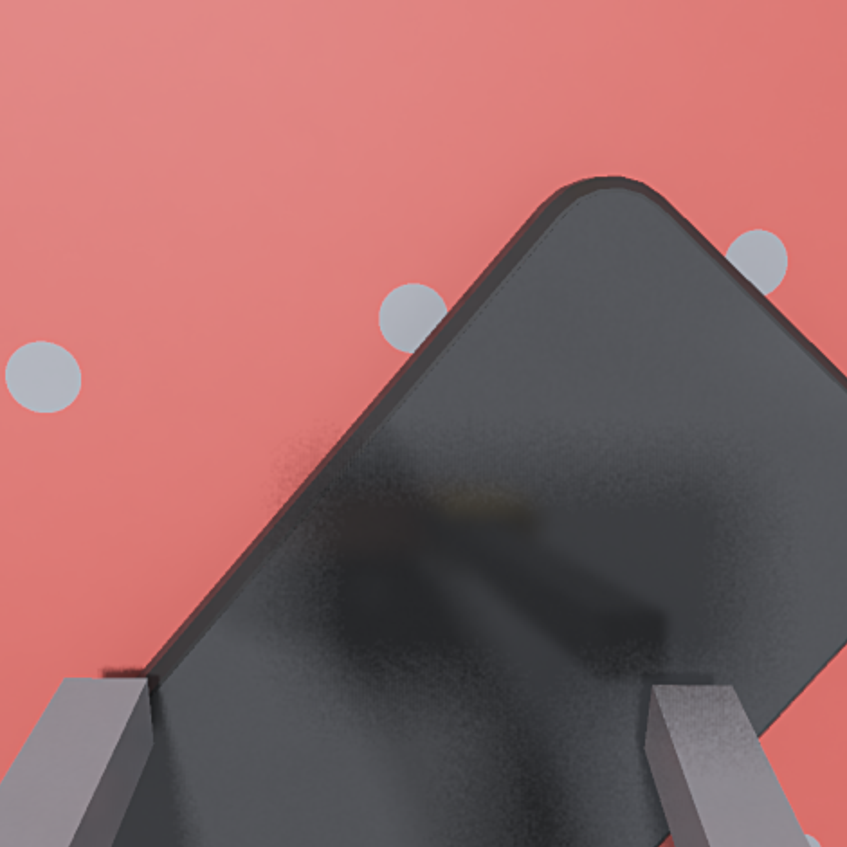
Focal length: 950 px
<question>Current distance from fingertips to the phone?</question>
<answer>2.5 centimeters</answer>
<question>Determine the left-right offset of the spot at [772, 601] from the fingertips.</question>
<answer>5.0 centimeters right</answer>
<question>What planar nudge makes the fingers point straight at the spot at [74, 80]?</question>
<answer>3.7 centimeters left / 7.3 centimeters up</answer>
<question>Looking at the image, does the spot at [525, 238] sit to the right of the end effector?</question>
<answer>yes</answer>
